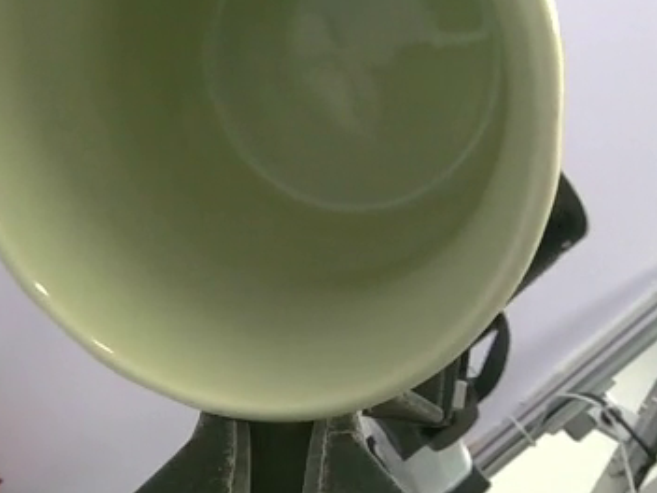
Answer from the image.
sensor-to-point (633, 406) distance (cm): 94.4
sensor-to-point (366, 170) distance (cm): 17.4
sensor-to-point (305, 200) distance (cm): 17.7
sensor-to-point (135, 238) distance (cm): 14.3
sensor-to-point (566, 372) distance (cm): 87.0
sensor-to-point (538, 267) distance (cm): 32.9
